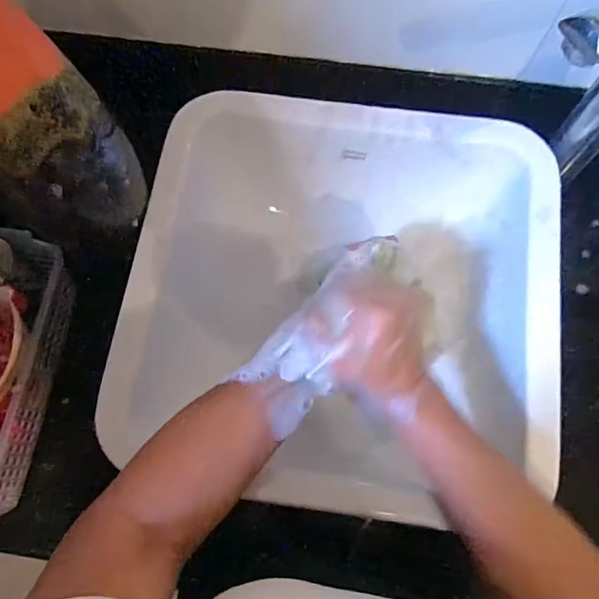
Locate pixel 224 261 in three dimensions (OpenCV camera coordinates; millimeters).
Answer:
(-82, -41, 516)

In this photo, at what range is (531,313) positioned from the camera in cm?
43.1

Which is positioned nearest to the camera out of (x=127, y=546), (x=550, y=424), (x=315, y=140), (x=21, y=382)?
(x=127, y=546)

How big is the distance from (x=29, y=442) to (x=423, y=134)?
52.4 cm

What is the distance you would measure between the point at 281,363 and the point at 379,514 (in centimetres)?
13.8

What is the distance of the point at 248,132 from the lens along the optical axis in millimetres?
497

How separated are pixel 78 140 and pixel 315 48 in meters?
0.310

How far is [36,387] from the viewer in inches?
19.10

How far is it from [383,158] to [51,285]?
377 mm

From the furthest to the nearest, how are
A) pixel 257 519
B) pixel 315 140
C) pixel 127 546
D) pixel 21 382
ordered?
pixel 315 140, pixel 21 382, pixel 257 519, pixel 127 546

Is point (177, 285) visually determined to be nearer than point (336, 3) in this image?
Yes

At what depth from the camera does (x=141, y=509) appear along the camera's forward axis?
10.83 inches

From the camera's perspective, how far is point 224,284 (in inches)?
20.41

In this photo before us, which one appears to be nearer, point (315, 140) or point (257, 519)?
point (257, 519)

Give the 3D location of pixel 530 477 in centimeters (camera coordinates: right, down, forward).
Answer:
(19.1, 14.7, 38.5)

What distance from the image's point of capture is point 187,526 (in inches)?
11.36

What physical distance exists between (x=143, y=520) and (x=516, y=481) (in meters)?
0.244

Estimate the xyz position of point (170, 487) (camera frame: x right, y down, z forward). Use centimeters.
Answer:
(-8.1, 11.9, 28.9)

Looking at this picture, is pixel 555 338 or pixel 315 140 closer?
pixel 555 338

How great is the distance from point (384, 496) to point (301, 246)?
0.996 ft

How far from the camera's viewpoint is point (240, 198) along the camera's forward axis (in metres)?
0.513

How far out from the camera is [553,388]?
0.408 meters

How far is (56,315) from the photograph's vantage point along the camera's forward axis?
0.513 m
